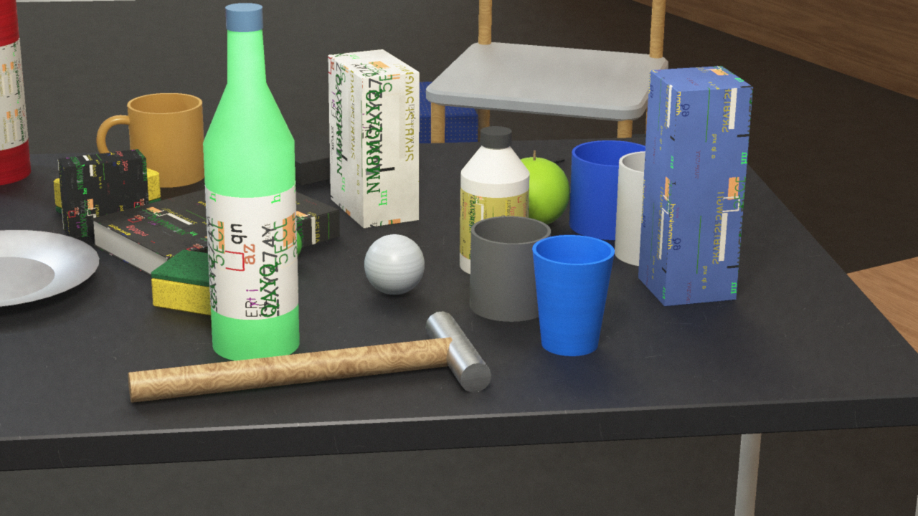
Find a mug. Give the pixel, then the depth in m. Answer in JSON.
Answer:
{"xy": [164, 135], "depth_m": 1.829}

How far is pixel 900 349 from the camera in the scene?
1.48 metres

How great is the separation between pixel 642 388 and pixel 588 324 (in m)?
0.08

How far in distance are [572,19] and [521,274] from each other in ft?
14.52

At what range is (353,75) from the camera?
1.70 metres

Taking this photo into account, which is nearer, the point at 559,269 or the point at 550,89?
the point at 559,269

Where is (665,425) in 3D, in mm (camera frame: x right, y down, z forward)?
(170, 138, 1373)

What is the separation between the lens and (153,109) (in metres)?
1.90

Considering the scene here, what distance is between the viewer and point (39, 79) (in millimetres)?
5047

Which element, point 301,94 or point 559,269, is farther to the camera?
point 301,94

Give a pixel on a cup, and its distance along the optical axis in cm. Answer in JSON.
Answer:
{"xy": [571, 292], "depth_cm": 142.5}

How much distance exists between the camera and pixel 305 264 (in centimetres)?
164.6

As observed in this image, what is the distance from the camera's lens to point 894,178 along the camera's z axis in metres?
4.28

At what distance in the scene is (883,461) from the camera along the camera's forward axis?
288.2cm

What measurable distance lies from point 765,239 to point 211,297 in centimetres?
60.3

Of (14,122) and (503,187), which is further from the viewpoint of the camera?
(14,122)

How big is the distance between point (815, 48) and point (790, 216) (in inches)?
144.19

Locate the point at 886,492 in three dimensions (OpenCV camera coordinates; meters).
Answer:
(0.712, 0.391, 2.783)

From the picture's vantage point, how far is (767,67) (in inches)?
207.69
